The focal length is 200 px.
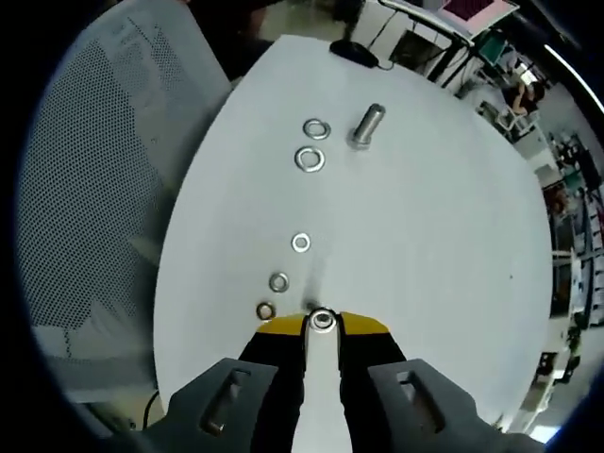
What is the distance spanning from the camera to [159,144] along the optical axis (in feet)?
0.548

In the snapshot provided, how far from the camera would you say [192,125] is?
20.5cm

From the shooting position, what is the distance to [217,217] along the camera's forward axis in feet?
0.621

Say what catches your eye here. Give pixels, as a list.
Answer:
- small silvery washer [323,320]

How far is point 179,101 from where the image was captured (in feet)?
0.555

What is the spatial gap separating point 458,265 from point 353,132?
0.243 meters

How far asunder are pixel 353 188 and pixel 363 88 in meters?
0.215

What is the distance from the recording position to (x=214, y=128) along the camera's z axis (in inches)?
8.48

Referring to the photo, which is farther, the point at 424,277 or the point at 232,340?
the point at 424,277

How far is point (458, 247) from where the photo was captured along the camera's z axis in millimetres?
239

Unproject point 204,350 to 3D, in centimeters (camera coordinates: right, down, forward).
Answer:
(-11.4, 12.9, 15.1)

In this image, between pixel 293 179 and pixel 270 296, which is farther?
pixel 293 179

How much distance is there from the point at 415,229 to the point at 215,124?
296mm

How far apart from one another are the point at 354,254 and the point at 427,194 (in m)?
0.146

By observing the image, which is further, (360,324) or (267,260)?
(267,260)

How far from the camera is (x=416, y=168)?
0.256 m

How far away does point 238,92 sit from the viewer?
239 millimetres

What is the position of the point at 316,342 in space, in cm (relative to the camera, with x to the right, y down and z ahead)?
(0.1, 11.7, 17.6)
